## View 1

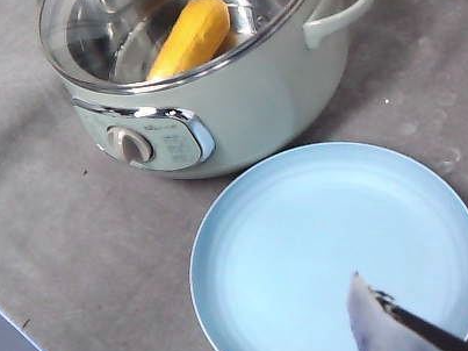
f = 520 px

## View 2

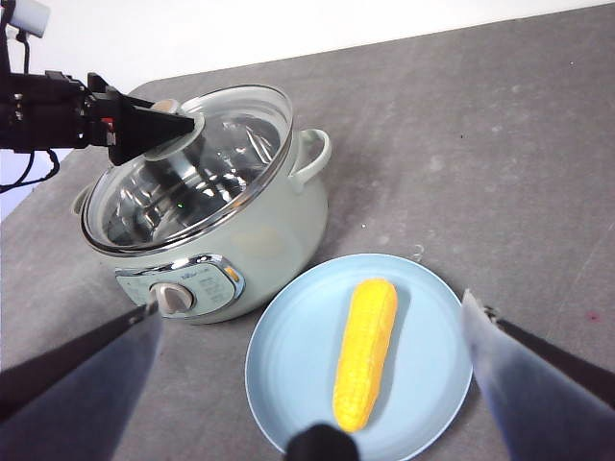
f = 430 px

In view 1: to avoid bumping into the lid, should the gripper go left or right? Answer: Right.
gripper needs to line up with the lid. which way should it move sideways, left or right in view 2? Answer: Left.
